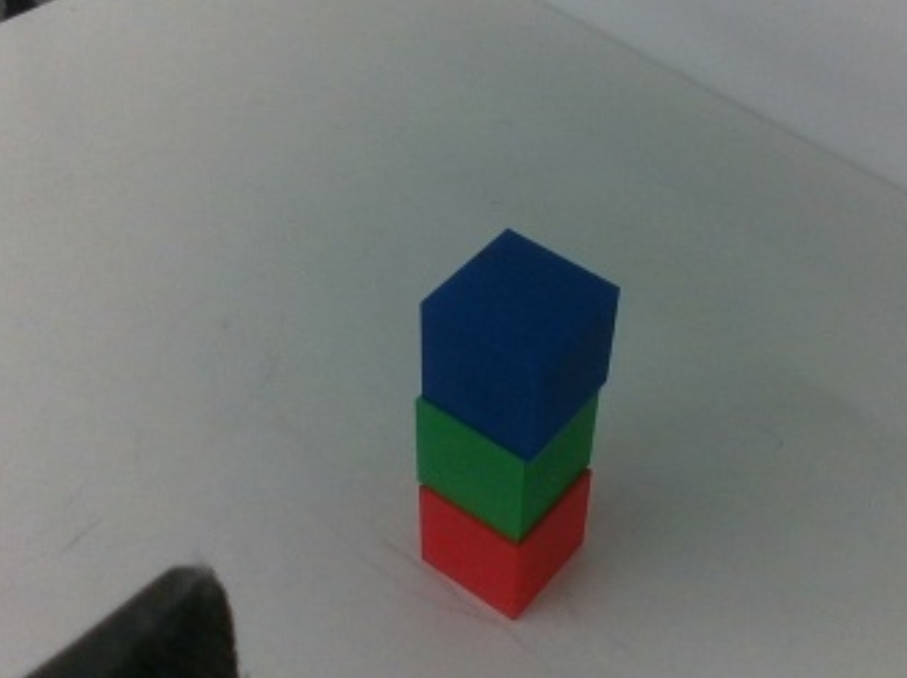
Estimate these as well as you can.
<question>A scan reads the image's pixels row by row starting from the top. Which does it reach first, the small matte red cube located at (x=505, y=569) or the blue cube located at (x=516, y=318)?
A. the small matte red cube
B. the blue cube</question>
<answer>B</answer>
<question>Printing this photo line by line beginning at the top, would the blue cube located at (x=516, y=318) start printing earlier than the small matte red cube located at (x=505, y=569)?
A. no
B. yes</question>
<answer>B</answer>
